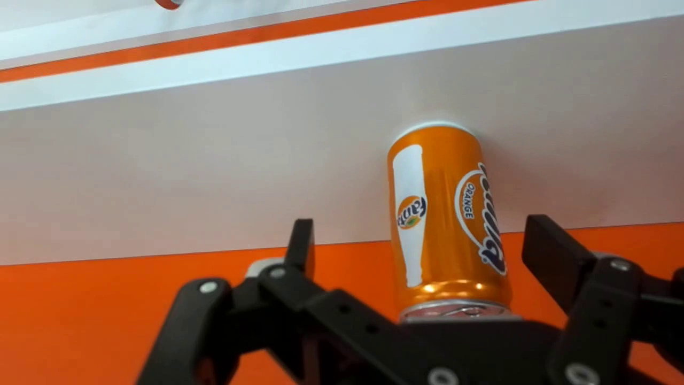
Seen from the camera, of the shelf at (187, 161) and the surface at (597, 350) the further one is the shelf at (187, 161).
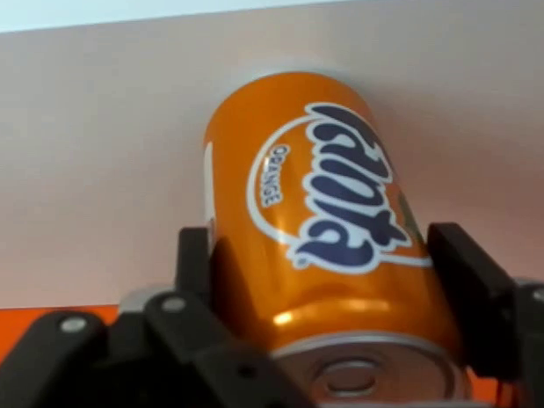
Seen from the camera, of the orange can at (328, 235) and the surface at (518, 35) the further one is the surface at (518, 35).
